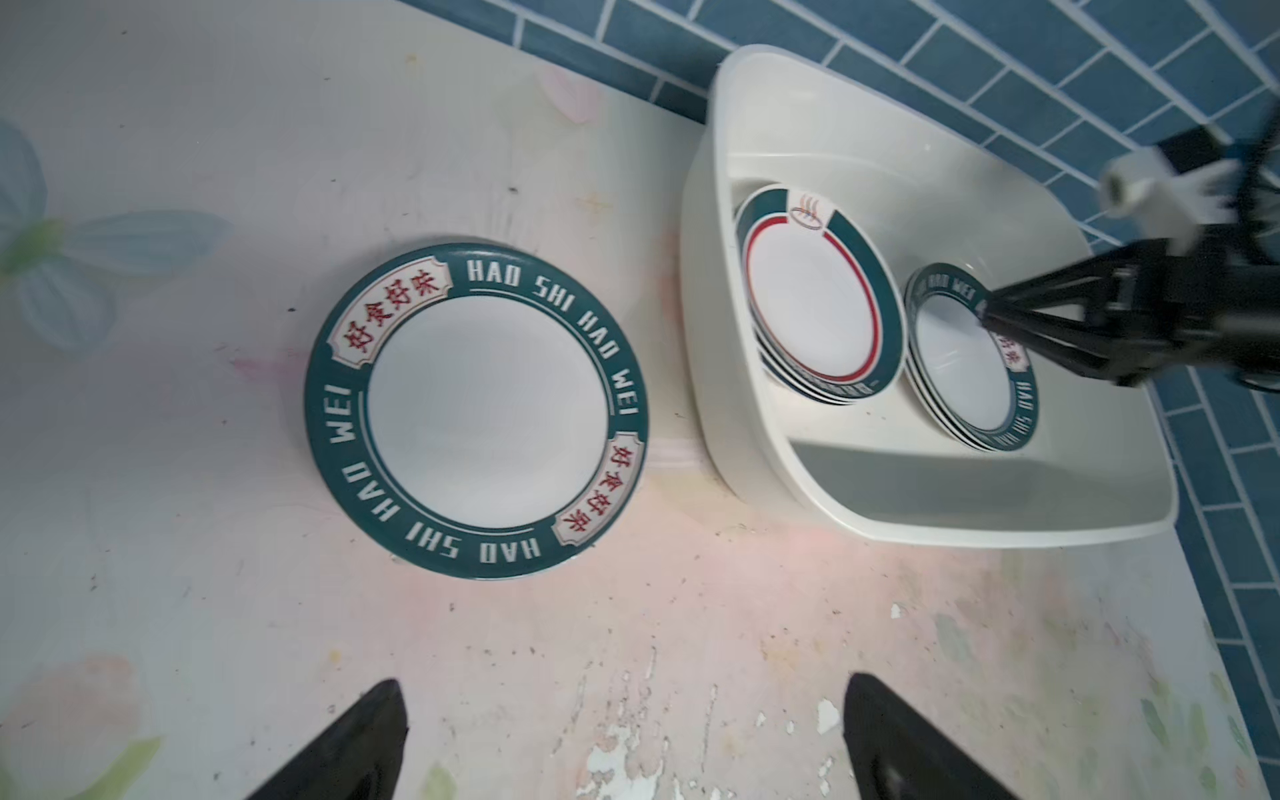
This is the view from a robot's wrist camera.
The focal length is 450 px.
Input: is the loose plate thinner than 300 mm across
True or false?
Output: True
Input: Depth estimate for the countertop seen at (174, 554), please. (Unit: mm)
Output: 193 mm
